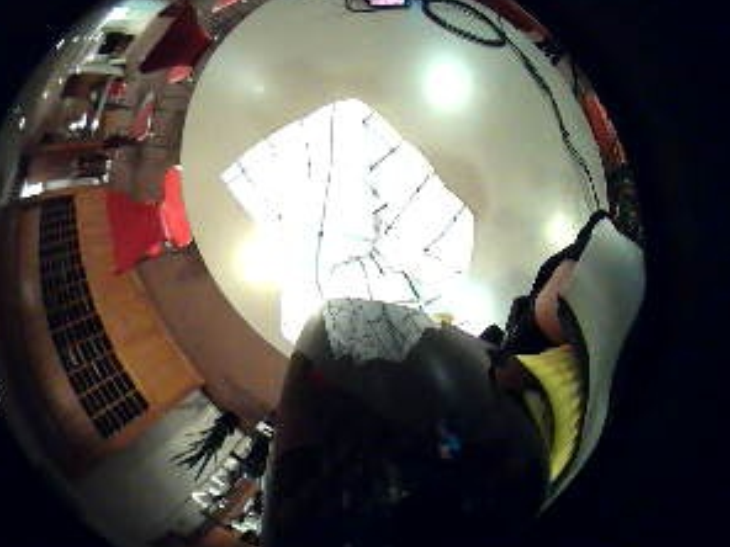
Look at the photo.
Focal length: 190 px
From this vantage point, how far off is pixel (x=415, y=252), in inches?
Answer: 9.9 inches.
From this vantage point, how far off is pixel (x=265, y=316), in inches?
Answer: 12.5 inches.
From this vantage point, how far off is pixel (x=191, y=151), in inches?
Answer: 9.0 inches.
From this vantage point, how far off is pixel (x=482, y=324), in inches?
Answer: 10.7 inches.
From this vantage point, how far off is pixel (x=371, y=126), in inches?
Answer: 8.3 inches.
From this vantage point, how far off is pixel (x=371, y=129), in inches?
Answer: 8.3 inches.
